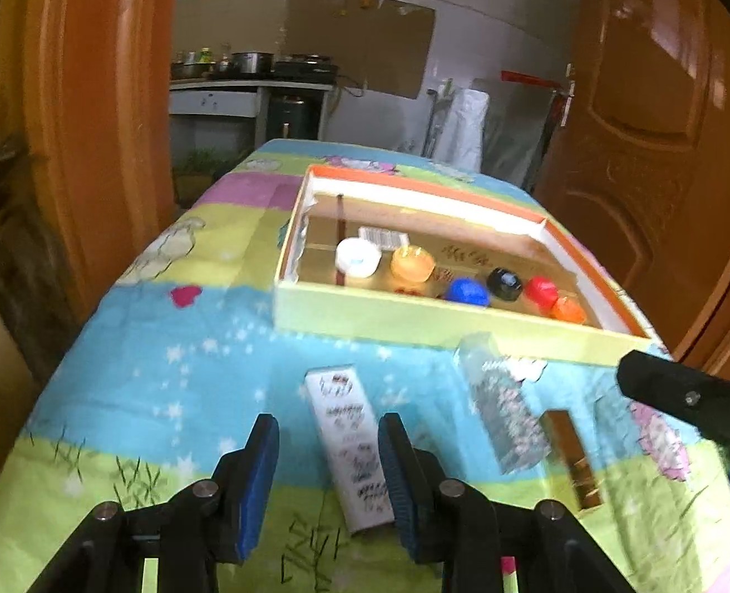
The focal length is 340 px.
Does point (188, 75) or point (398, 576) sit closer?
point (398, 576)

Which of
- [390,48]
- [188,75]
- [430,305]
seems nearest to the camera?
[430,305]

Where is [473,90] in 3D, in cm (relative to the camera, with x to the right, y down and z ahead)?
(48.8, -90.5, 124.6)

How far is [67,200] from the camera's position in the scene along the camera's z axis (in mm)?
143

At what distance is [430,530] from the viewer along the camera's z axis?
0.065 m

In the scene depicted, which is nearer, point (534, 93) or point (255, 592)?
point (255, 592)

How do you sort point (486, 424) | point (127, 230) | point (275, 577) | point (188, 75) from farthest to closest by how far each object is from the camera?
point (188, 75)
point (127, 230)
point (486, 424)
point (275, 577)

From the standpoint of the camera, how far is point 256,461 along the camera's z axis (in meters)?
0.083

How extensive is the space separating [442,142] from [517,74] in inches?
24.84

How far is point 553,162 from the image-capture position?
1010 mm

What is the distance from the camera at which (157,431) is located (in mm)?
119

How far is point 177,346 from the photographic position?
16.0 cm

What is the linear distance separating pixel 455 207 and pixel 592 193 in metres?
0.708

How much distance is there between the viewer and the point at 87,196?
0.160 metres

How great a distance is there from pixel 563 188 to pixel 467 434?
1.082 meters

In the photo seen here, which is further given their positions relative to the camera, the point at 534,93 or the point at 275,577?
the point at 534,93

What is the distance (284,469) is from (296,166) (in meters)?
0.431

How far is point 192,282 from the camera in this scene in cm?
20.4

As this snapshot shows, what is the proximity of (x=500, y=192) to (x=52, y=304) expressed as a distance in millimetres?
657

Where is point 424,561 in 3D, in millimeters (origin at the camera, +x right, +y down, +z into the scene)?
(16, 61, 62)

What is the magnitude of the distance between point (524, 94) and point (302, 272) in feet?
5.645

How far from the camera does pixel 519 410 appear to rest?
152 millimetres

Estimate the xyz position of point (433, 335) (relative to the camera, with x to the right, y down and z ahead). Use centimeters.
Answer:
(3.9, 2.2, 19.3)
